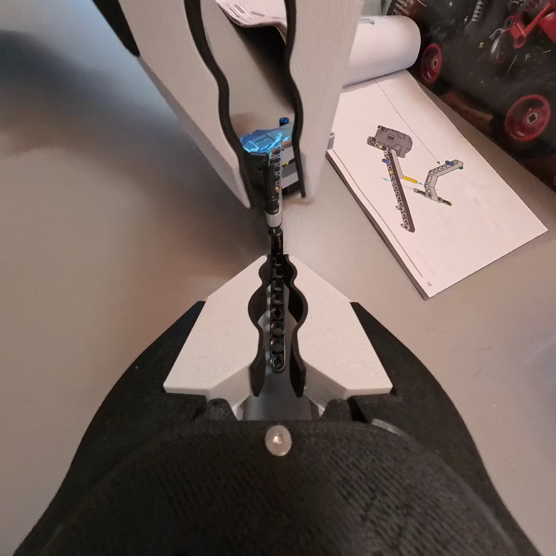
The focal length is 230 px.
Prompt: In terms of distance to the camera, which is greater: the spot at pixel (305, 118) or the spot at pixel (476, 80)? Reply in plain English.
Response: Farther: the spot at pixel (476, 80)

Prompt: In terms of distance to the camera, which is greater: the spot at pixel (121, 232) or the spot at pixel (43, 389)? Reply in plain English.
Response: Farther: the spot at pixel (121, 232)

Prompt: In terms of distance to the camera, which is greater: the spot at pixel (392, 222) or the spot at pixel (233, 404)? Reply in plain English.
Response: Farther: the spot at pixel (392, 222)

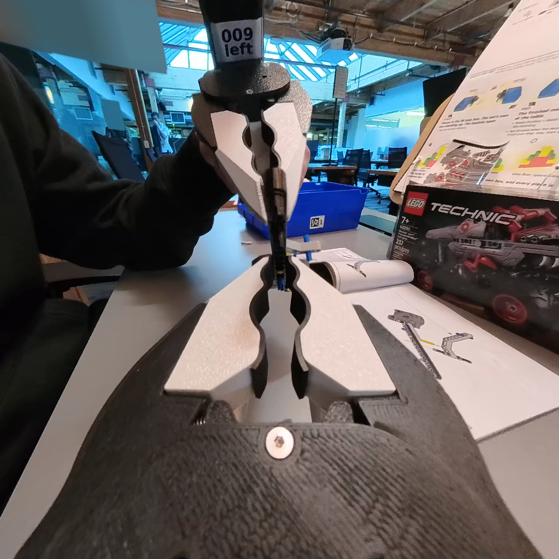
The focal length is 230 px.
Prompt: In terms of distance to the camera, which is greater: the spot at pixel (173, 48) or the spot at pixel (212, 382)? Reply in plain English.
Response: Farther: the spot at pixel (173, 48)

Prompt: In terms of distance to the camera, which is greater: the spot at pixel (24, 238) or the spot at pixel (226, 212)? Reply in plain English.
Response: Farther: the spot at pixel (226, 212)

